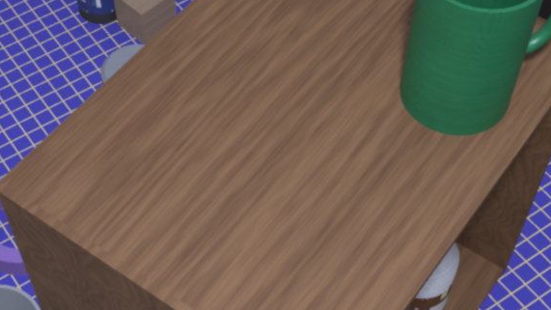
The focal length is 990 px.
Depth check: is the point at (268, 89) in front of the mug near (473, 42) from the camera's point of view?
no
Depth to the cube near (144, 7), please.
1072mm
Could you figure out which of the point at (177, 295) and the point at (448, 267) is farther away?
the point at (448, 267)
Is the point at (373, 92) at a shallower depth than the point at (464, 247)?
yes
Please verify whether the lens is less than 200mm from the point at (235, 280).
no
